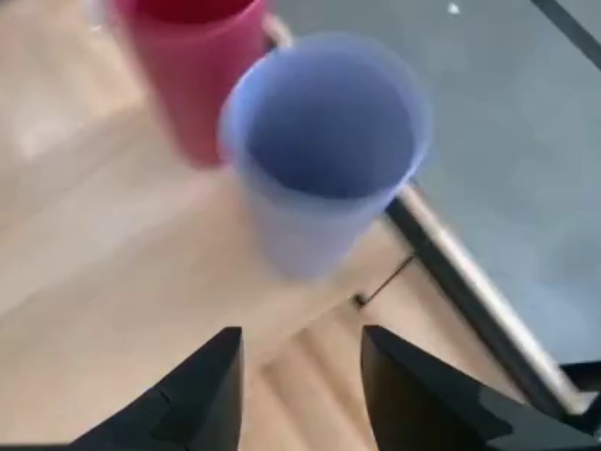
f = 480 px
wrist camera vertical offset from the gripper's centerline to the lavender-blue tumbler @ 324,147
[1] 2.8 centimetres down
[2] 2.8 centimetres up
[2]
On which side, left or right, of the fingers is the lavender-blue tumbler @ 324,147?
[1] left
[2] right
[2]
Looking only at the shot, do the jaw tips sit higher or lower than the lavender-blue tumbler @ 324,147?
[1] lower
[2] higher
[1]
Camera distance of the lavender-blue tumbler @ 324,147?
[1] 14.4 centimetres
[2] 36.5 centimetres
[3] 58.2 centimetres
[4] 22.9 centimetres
[4]
